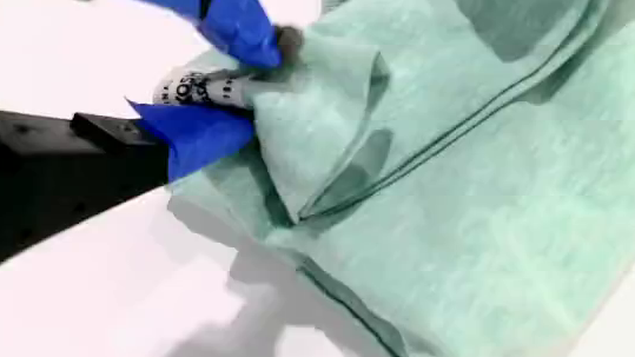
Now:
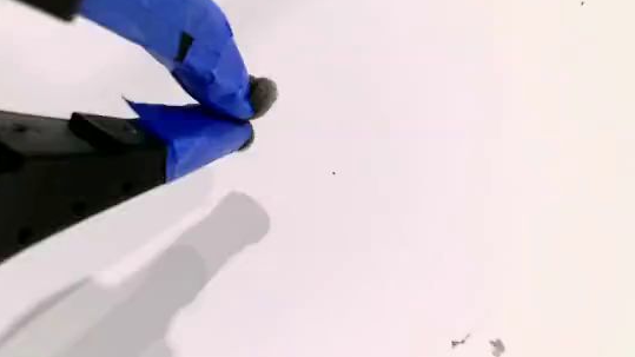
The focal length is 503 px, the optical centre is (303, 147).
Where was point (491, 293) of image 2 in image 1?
out of view
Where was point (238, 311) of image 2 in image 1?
out of view
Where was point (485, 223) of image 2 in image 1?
out of view
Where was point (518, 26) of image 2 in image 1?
out of view
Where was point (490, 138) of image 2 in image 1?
out of view
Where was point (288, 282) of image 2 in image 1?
out of view
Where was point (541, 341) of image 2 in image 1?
out of view
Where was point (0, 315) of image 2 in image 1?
out of view
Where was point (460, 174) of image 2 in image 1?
out of view
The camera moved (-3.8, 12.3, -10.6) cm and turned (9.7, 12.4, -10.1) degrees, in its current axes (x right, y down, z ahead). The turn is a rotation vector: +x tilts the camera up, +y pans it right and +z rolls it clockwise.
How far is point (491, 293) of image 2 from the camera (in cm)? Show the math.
Same point in image 1: out of view, so can't triangulate
Estimated depth ~ 11.2 cm
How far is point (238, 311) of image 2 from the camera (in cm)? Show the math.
Same point in image 1: out of view, so can't triangulate
Estimated depth ~ 12.2 cm
